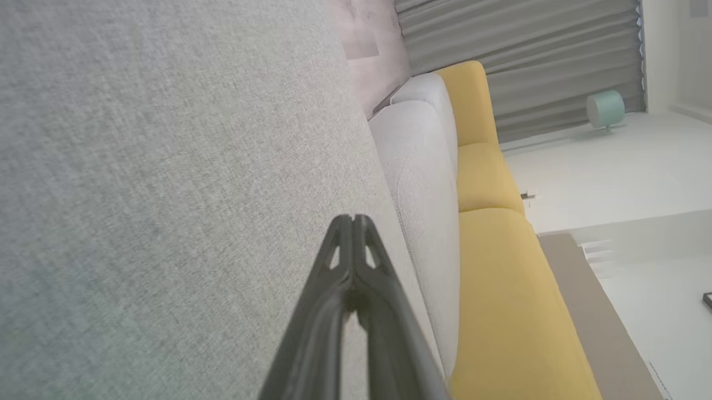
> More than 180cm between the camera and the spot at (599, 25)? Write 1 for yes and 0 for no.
1
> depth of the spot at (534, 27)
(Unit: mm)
Approximately 3077mm.
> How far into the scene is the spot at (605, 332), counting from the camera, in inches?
Approximately 47.7in.
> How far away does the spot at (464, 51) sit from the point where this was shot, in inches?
Approximately 129.9in.
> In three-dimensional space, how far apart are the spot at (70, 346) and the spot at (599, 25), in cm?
Approximately 397.3cm.
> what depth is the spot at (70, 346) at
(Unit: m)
Approximately 0.094m.
